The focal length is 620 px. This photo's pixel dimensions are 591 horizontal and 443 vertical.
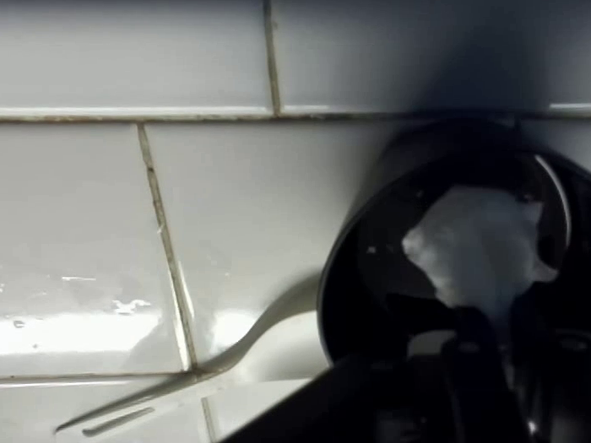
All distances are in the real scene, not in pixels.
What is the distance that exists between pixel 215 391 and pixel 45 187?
0.099m

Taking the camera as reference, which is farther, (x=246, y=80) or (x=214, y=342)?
(x=214, y=342)

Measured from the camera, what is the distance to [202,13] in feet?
0.562

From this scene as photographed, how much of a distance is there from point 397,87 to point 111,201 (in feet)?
0.318

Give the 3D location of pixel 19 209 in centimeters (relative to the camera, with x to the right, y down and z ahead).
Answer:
(-8.6, -0.3, 21.0)

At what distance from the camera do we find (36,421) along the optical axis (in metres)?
0.269

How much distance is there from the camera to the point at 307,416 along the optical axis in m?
0.103

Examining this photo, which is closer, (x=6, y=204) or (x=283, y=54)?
(x=283, y=54)

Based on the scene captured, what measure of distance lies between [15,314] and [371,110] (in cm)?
14.8

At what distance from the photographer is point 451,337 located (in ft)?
0.426

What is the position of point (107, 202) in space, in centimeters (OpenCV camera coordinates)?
(-5.9, -0.6, 20.7)

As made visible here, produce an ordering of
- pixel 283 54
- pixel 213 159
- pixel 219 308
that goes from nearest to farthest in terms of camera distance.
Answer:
pixel 283 54 → pixel 213 159 → pixel 219 308

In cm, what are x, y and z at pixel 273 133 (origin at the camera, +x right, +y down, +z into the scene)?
(-0.6, -2.6, 18.9)

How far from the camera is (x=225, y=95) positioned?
0.183 meters

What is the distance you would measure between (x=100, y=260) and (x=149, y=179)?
0.038 meters

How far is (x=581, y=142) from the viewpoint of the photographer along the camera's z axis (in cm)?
18.2

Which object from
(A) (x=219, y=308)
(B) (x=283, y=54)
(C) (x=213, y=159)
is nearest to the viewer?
(B) (x=283, y=54)

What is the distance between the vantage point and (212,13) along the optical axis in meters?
0.171

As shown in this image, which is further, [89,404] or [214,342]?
[89,404]

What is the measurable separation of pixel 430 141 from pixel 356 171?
3.4 cm

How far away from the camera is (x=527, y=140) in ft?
0.590

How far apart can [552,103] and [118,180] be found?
0.134 meters

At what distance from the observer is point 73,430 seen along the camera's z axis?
0.269 m
